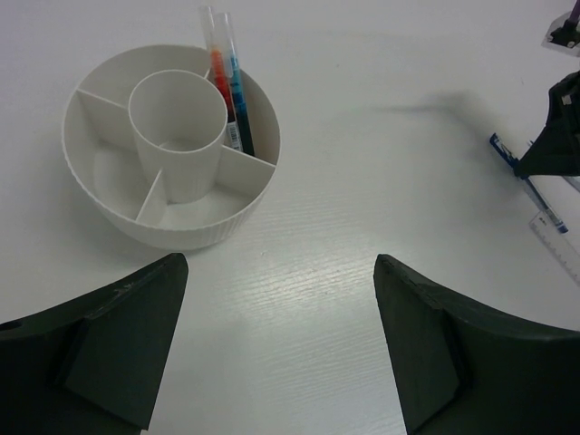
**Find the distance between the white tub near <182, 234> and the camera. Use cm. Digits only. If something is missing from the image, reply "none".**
23.7

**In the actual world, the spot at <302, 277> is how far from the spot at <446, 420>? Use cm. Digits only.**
25.5

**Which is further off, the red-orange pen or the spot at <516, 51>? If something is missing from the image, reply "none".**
spot at <516, 51>

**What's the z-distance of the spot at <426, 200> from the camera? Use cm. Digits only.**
40.1

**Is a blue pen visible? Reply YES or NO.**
YES

